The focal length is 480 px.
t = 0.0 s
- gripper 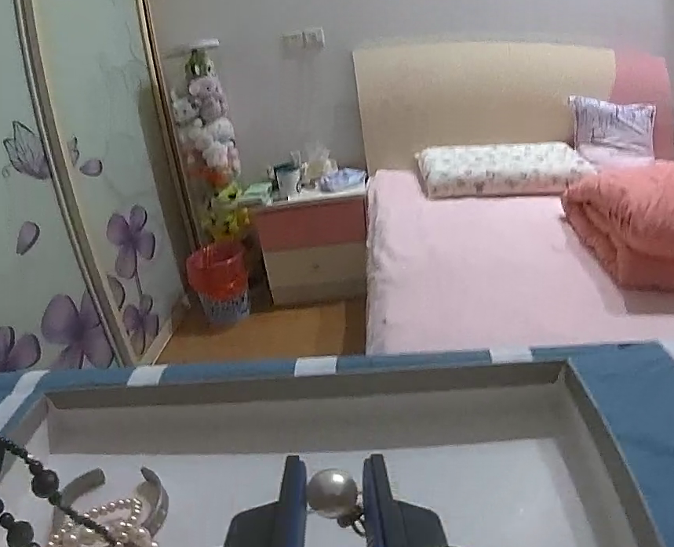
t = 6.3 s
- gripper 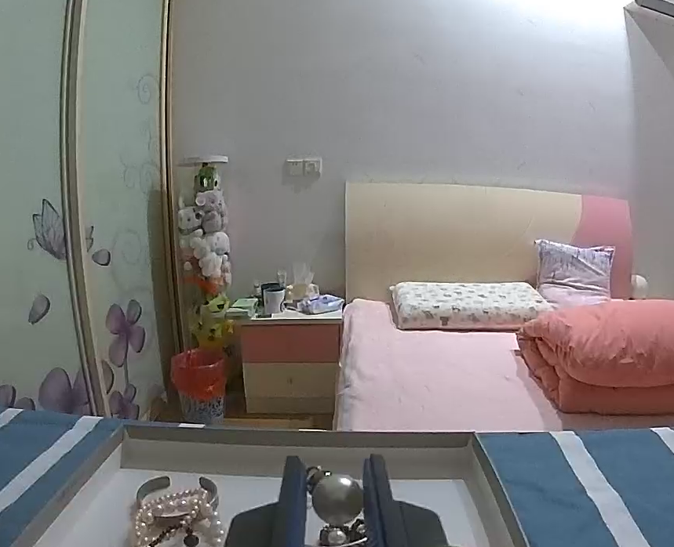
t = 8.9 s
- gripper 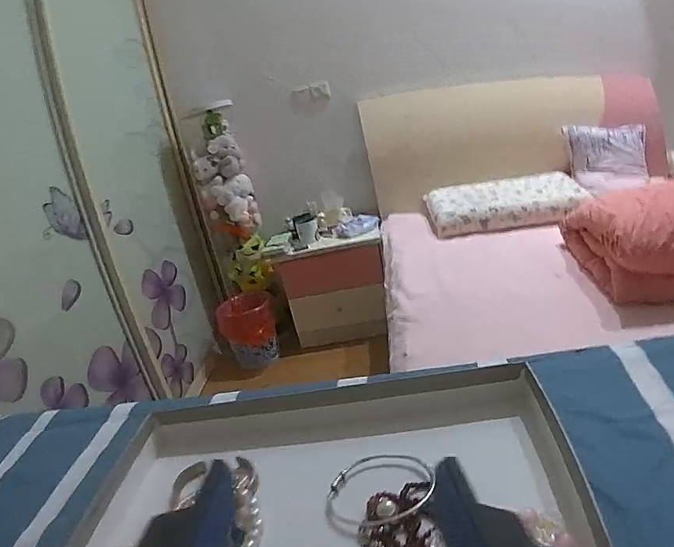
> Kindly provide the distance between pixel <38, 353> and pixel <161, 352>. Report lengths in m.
0.64 metres
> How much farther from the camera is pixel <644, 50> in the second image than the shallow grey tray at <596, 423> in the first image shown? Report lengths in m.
1.91 metres
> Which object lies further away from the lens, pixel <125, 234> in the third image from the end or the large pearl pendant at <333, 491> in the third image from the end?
Pixel <125, 234> in the third image from the end
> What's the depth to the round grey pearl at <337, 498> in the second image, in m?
0.11 metres
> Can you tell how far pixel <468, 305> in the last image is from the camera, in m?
1.24 metres
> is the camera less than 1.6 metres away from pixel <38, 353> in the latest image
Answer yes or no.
Yes
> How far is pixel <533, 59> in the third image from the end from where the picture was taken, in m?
1.82 metres
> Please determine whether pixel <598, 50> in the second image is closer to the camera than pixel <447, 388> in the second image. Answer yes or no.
No
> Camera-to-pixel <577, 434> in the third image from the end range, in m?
0.21 metres
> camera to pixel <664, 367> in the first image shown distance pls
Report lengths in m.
0.26 metres
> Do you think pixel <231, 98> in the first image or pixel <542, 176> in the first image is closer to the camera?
Pixel <542, 176> in the first image
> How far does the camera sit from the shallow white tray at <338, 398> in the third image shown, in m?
0.37 metres
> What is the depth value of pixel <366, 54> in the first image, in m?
1.90 metres
